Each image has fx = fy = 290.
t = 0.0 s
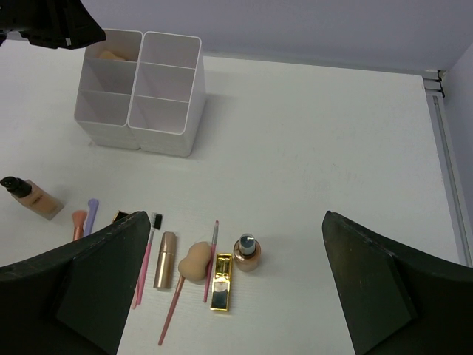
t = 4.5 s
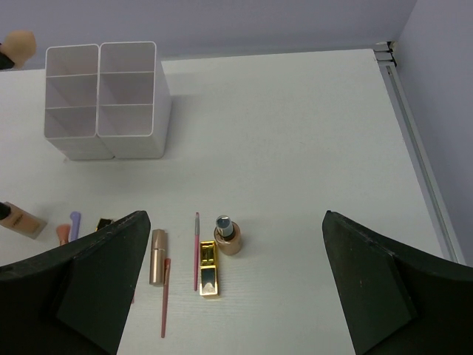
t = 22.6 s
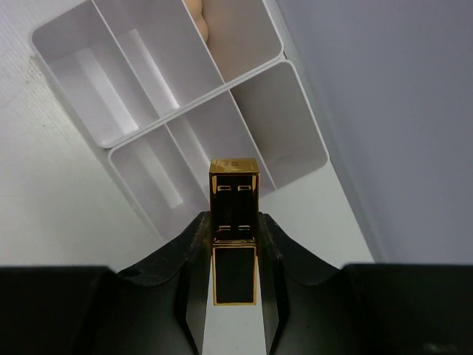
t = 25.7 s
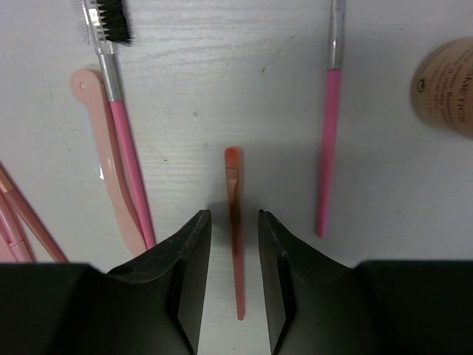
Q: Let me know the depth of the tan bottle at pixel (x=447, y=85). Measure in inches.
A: 4
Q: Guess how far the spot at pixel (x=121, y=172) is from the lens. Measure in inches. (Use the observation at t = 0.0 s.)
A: 20
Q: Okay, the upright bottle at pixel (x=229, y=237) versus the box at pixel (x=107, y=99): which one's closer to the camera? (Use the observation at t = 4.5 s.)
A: upright bottle
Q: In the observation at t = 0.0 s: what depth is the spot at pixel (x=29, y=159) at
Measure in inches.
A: 20
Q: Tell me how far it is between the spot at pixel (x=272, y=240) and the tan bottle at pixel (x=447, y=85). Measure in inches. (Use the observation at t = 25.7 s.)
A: 3
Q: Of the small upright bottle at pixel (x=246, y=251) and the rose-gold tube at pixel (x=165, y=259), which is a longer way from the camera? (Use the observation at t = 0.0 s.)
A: rose-gold tube
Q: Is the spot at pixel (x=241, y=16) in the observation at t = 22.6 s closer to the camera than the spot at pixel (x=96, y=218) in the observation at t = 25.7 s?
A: No.
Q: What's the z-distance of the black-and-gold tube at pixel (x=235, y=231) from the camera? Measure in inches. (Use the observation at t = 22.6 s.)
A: 5
